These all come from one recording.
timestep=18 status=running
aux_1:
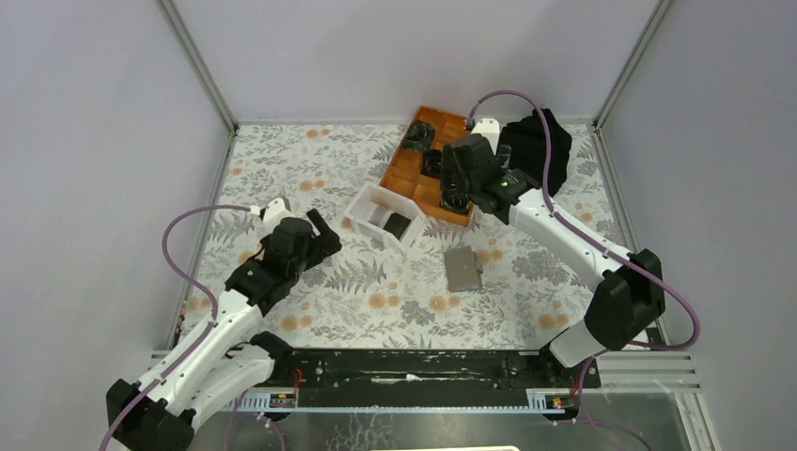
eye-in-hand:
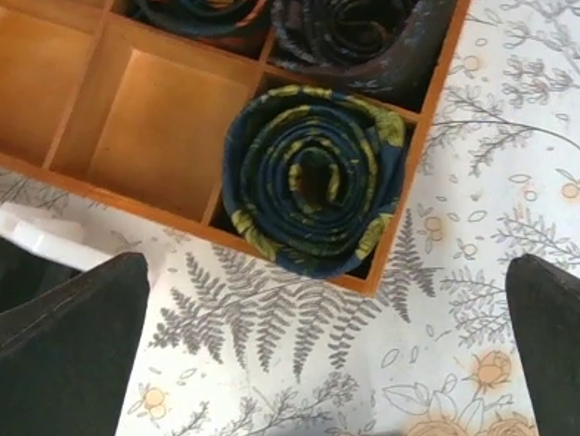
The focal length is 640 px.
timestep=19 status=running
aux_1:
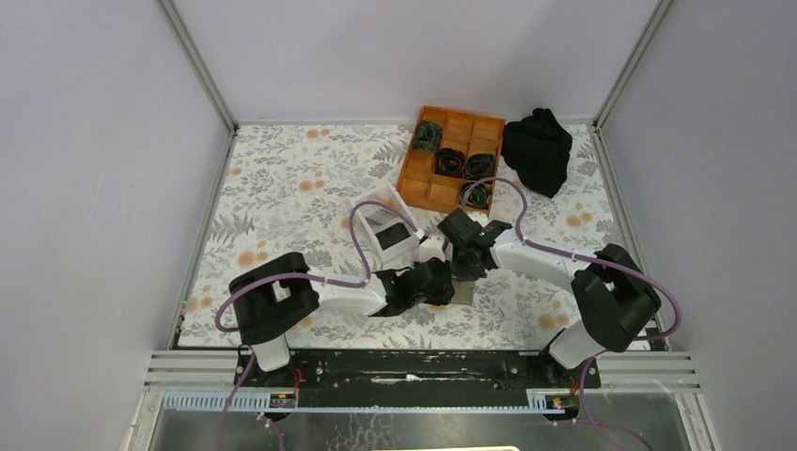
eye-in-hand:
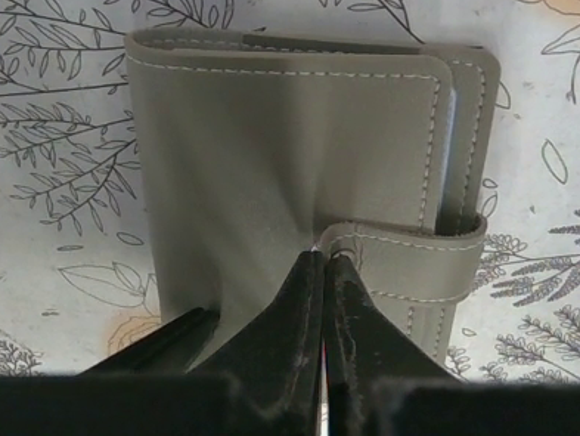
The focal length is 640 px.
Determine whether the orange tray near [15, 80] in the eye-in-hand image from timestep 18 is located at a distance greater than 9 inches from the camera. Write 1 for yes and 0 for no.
1
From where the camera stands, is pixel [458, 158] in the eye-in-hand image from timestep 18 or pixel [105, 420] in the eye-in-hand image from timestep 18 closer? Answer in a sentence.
Between pixel [105, 420] in the eye-in-hand image from timestep 18 and pixel [458, 158] in the eye-in-hand image from timestep 18, the nearer to the camera turns out to be pixel [105, 420] in the eye-in-hand image from timestep 18.
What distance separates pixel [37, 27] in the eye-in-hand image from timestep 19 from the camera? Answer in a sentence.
The photo places pixel [37, 27] in the eye-in-hand image from timestep 19 at a depth of 5.9 inches.
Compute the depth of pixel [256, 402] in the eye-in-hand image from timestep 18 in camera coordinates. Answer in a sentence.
Pixel [256, 402] in the eye-in-hand image from timestep 18 lies at roughly 13.7 inches from the camera.
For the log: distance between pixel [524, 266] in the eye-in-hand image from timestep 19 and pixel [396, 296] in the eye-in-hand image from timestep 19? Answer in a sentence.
The estimated distance from pixel [396, 296] in the eye-in-hand image from timestep 19 to pixel [524, 266] in the eye-in-hand image from timestep 19 is 1.4 inches.
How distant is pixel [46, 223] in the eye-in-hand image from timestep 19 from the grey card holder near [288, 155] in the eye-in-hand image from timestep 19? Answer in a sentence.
The grey card holder near [288, 155] in the eye-in-hand image from timestep 19 and pixel [46, 223] in the eye-in-hand image from timestep 19 sit about 3.0 inches from each other.
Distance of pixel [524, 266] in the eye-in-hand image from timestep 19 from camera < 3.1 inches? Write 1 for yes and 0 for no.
0
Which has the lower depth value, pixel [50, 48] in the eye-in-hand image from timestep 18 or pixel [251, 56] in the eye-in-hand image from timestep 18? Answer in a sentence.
Depth-wise, of pixel [50, 48] in the eye-in-hand image from timestep 18 and pixel [251, 56] in the eye-in-hand image from timestep 18, the nearer is pixel [251, 56] in the eye-in-hand image from timestep 18.
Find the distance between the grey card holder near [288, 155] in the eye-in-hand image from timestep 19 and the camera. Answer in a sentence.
By my estimate, the grey card holder near [288, 155] in the eye-in-hand image from timestep 19 is 5.9 inches from the camera.
